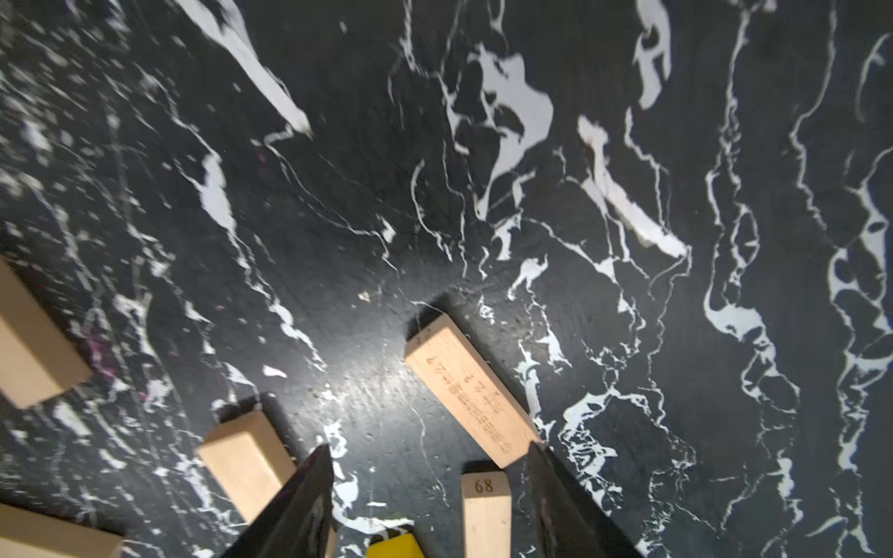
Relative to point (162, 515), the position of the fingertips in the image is higher.
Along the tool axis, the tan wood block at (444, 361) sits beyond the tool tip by 4.6 centimetres.
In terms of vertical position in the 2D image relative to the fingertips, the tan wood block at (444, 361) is further up.
